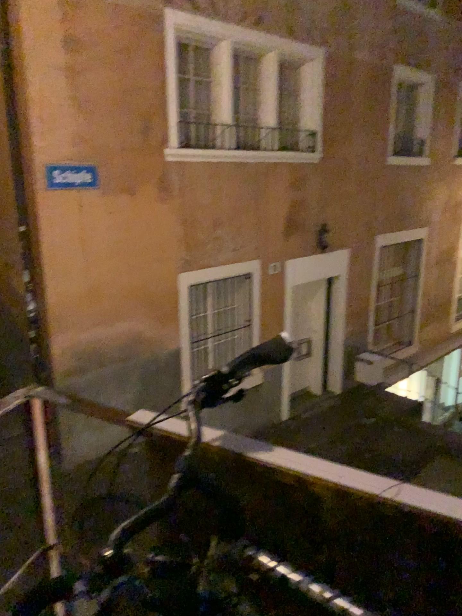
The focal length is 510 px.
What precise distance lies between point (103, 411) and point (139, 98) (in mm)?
4508

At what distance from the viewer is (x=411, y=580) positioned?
0.84 metres

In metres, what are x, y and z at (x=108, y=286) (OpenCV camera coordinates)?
(-1.20, -0.15, 4.99)

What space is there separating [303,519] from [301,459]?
0.15 m

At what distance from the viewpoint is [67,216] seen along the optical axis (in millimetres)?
4672

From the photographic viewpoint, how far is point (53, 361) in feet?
16.0

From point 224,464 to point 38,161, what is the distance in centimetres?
413

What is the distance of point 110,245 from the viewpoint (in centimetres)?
497

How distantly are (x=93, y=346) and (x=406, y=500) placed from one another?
4.50 metres

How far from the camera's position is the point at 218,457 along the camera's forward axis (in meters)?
0.95

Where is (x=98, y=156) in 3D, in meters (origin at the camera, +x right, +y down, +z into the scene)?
(-1.23, -1.36, 4.76)

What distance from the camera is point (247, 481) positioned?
38.7 inches

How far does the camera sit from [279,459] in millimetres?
896

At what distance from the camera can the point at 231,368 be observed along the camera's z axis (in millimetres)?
889

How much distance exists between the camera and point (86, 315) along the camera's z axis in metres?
4.91

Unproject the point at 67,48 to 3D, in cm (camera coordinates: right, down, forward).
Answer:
(-141, -219, 439)

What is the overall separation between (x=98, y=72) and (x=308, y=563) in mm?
4667
